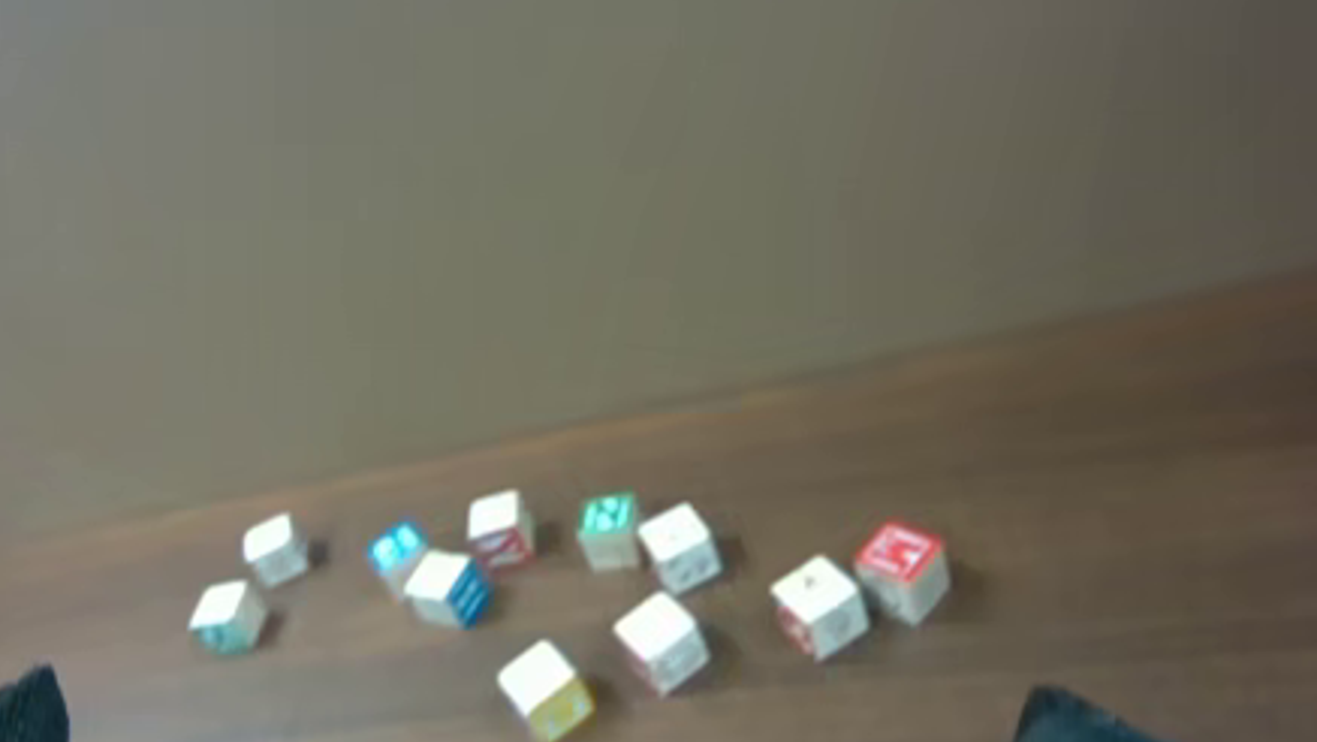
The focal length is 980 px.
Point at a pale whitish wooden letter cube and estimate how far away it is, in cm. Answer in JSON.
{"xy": [821, 598], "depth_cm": 45.0}
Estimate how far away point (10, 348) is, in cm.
71.0
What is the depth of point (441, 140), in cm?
57.5
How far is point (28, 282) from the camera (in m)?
0.674
